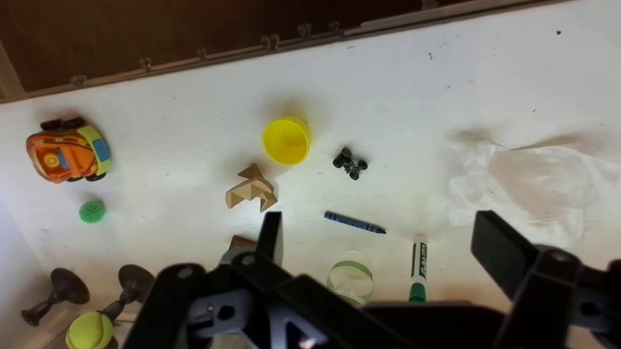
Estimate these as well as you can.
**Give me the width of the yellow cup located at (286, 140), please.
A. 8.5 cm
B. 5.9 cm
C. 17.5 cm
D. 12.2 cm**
B

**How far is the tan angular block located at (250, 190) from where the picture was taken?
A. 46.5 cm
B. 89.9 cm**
A

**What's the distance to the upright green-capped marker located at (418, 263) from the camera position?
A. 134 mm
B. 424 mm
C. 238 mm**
B

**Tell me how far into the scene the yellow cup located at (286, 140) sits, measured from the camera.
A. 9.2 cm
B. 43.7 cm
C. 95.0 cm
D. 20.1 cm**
B

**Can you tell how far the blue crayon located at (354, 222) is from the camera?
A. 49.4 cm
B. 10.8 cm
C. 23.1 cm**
A

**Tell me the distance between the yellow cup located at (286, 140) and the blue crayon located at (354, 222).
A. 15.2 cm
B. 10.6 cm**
A

